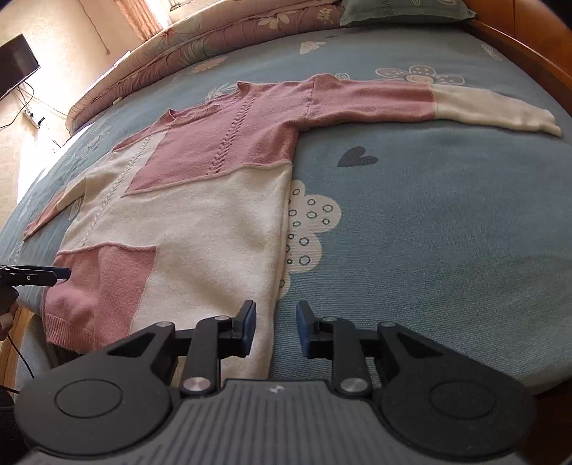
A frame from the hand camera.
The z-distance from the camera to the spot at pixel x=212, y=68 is 0.70 m.
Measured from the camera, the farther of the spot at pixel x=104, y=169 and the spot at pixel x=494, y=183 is the spot at pixel x=104, y=169.
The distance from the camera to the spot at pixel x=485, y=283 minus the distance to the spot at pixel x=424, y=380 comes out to 0.10 m.
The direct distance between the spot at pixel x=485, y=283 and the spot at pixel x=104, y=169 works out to 0.61 m.
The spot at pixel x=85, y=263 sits 0.32 m from the camera.
